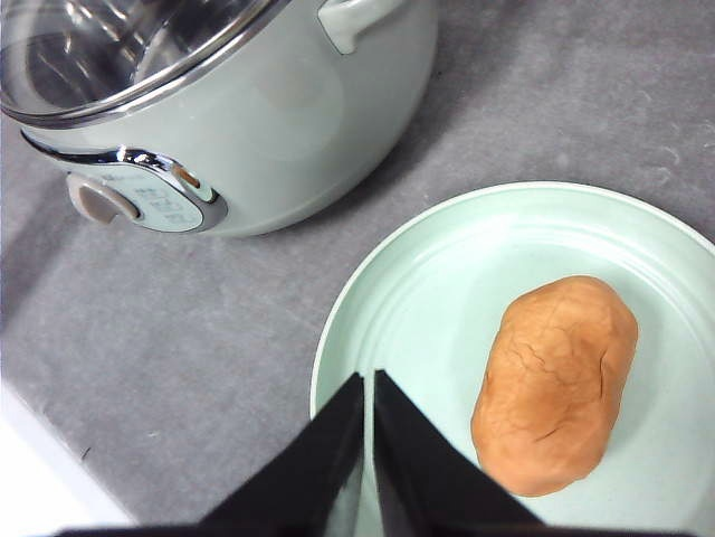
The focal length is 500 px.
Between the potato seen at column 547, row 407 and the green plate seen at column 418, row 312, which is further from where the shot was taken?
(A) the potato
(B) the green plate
B
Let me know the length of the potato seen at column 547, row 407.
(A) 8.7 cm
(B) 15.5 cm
A
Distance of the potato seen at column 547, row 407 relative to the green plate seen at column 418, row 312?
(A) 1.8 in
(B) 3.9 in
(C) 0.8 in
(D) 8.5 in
B
